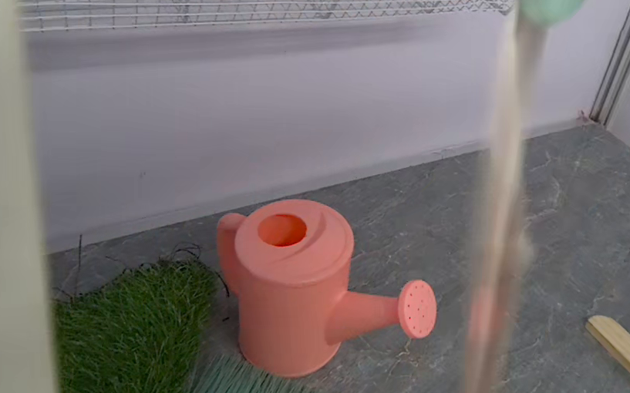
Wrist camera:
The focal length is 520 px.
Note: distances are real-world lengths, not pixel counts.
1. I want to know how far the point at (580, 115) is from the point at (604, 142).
Straight line: 0.090 metres.
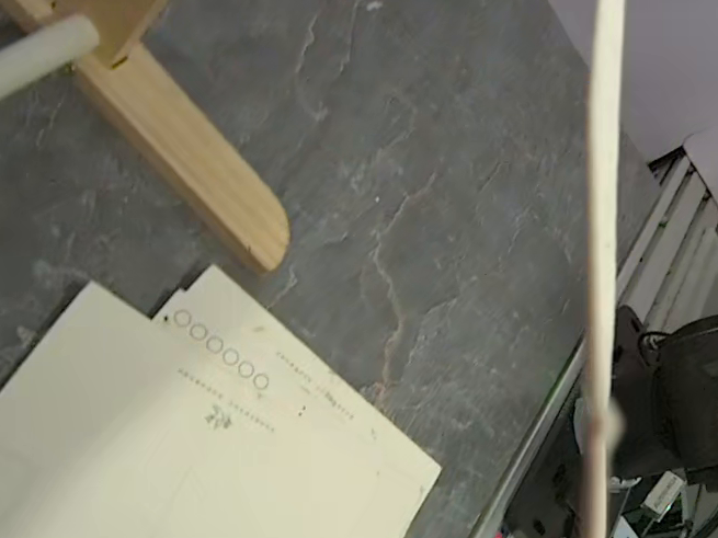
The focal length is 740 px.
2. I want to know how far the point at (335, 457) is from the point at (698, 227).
Straight line: 0.438 metres.
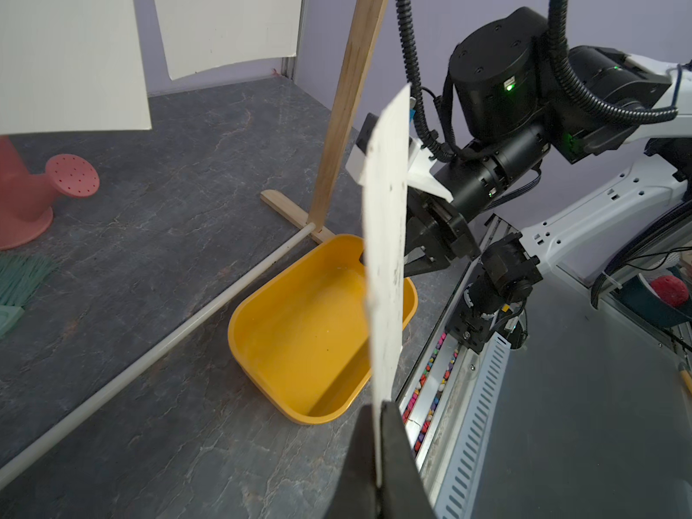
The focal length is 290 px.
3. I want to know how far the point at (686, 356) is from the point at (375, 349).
Straight line: 1.000 metres.
